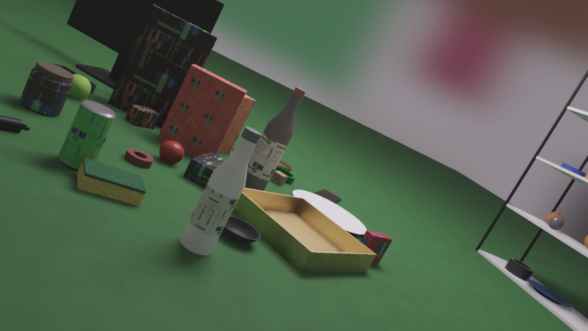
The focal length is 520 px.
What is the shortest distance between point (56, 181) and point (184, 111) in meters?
0.556

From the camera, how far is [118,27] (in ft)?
5.814

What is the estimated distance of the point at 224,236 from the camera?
3.349 feet

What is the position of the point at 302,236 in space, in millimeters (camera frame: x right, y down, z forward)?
(20, 170, 1245)

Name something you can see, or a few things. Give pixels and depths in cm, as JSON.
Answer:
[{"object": "sponge", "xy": [110, 182], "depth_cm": 91.0}, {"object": "bottle", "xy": [272, 144], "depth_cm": 137.8}, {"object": "jar", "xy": [46, 89], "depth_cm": 112.7}]

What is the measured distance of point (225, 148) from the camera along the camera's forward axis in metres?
1.614

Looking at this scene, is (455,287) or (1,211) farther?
(455,287)

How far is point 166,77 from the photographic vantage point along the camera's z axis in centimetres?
150.5

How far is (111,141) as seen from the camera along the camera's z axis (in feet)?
3.980

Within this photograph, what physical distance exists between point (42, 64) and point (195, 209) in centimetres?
54.5

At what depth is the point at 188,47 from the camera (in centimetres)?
148.9

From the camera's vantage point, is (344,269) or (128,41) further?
(128,41)

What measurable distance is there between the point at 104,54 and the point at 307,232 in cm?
141.4

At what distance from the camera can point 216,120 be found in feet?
4.620

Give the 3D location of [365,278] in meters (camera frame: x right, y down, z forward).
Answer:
(0.166, 0.261, 1.194)

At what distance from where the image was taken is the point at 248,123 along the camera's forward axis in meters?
2.394

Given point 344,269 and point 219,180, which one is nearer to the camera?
point 219,180

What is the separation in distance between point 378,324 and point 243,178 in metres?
0.391
